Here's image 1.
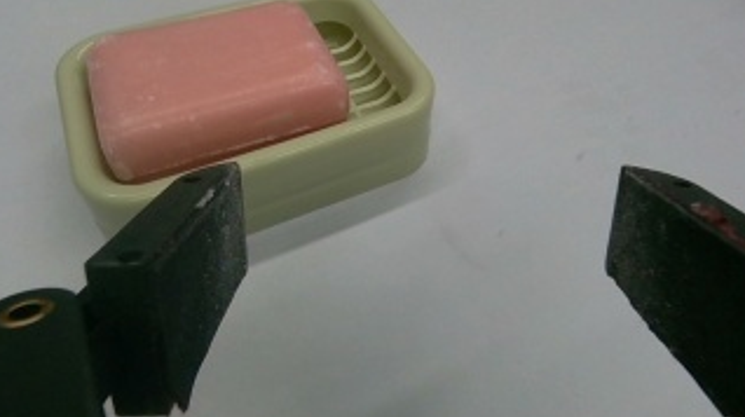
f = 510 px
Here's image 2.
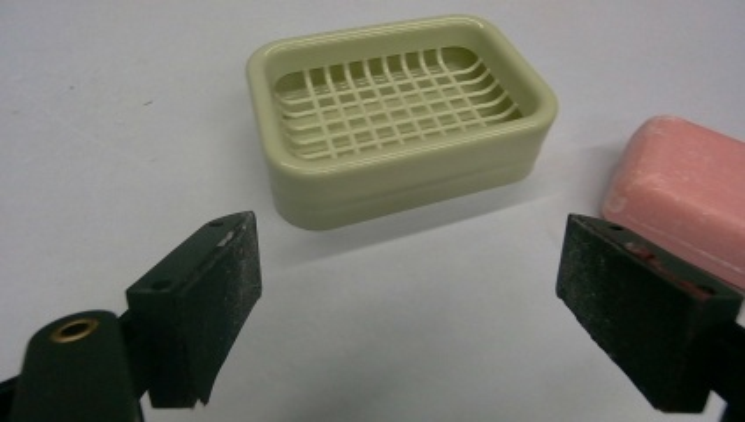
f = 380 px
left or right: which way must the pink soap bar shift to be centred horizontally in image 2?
Left
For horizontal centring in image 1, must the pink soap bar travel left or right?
Right
